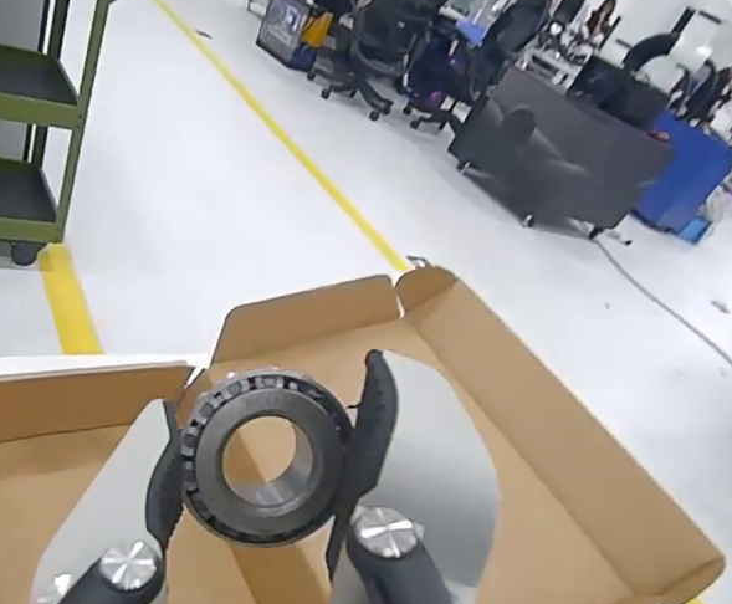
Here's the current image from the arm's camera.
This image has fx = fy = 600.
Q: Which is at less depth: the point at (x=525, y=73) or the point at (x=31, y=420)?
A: the point at (x=31, y=420)
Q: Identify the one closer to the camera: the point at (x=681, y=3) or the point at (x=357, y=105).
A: the point at (x=681, y=3)
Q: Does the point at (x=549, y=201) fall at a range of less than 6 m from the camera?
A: yep
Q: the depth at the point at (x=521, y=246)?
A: approx. 3.20 m
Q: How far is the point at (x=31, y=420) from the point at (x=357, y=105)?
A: approx. 3.70 m
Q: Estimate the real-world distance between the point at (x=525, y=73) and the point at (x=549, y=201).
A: approx. 0.67 m
